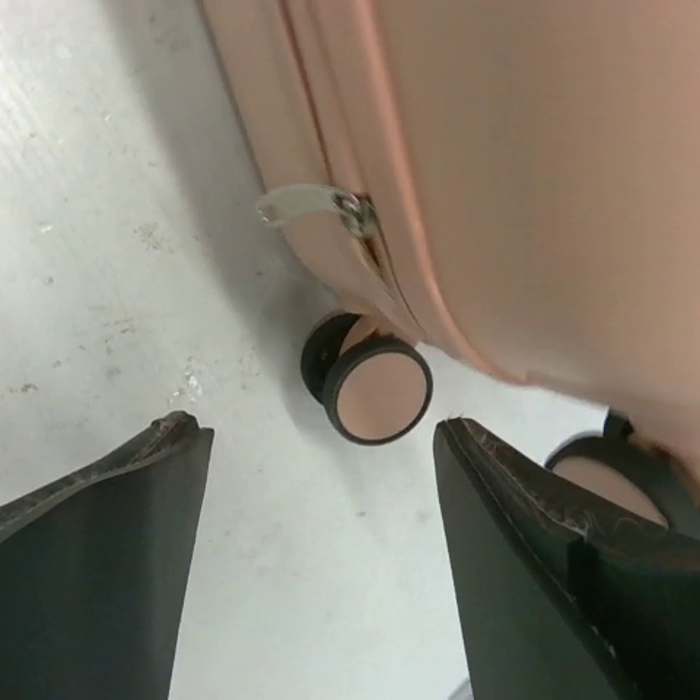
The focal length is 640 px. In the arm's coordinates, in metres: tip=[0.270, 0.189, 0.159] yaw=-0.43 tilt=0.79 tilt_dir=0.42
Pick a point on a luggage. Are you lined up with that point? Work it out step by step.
Luggage: pixel (605, 196)
Going straight down, the gripper lands at: (125, 300)
Offset right in the picture ≈ 0.049 m
Offset up in the picture ≈ 0.053 m
Picture right, in the arm's axes = (cos(yaw), sin(yaw)) = (cos(-0.43), sin(-0.43)) = (0.909, -0.417)
Picture up, in the arm's axes = (-sin(yaw), cos(yaw)) = (0.417, 0.909)
Move = offset right × picture right + offset up × picture up = 0.049 × (0.909, -0.417) + 0.053 × (0.417, 0.909) = (0.067, 0.028) m
New position = tip + move = (0.270, 0.189) + (0.067, 0.028) = (0.337, 0.217) m
Length of the move = √(0.067² + 0.028²) = 0.073 m
Lined up (within 0.02 m)? 0.073 ≥ 0.02, so no
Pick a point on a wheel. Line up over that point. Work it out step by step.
Wheel: pixel (376, 382)
Going straight down, the gripper lands at: (125, 300)
Offset right in the picture ≈ 0.094 m
Offset up in the picture ≈ -0.040 m
Picture right, in the arm's axes = (cos(yaw), sin(yaw)) = (cos(-0.43), sin(-0.43)) = (0.909, -0.417)
Picture up, in the arm's axes = (-sin(yaw), cos(yaw)) = (0.417, 0.909)
Move = offset right × picture right + offset up × picture up = 0.094 × (0.909, -0.417) + (-0.040) × (0.417, 0.909) = (0.069, -0.076) m
New position = tip + move = (0.270, 0.189) + (0.069, -0.076) = (0.339, 0.113) m
Length of the move = √(0.069² + (-0.076)²) = 0.103 m
Lined up before moving (within 0.02 m)? 0.103 ≥ 0.02, so no
